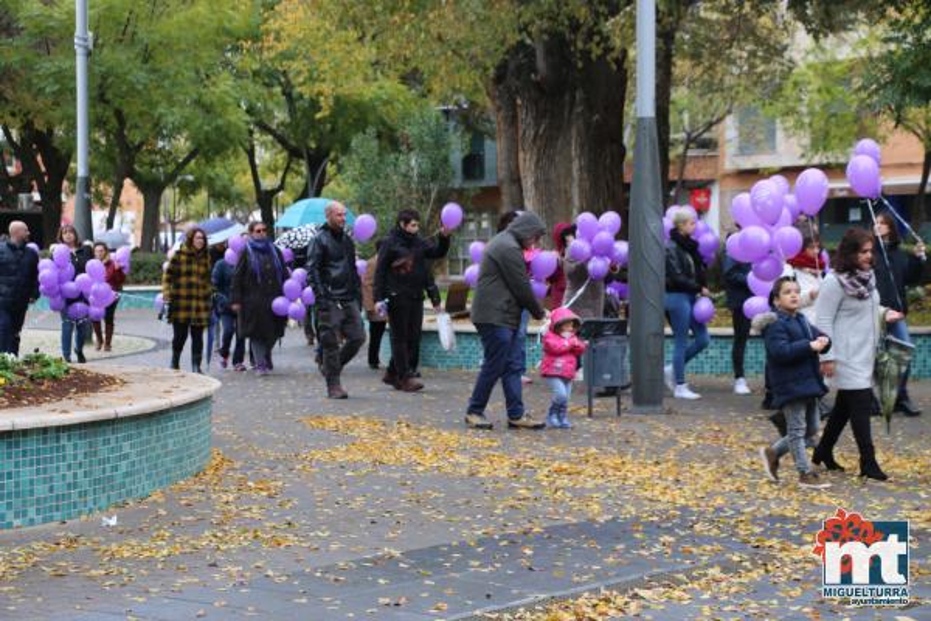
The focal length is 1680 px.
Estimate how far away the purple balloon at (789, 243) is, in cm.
1429.7
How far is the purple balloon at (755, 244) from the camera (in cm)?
1430.5
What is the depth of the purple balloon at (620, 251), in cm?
1671.9
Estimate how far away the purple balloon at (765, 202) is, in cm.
1439.1
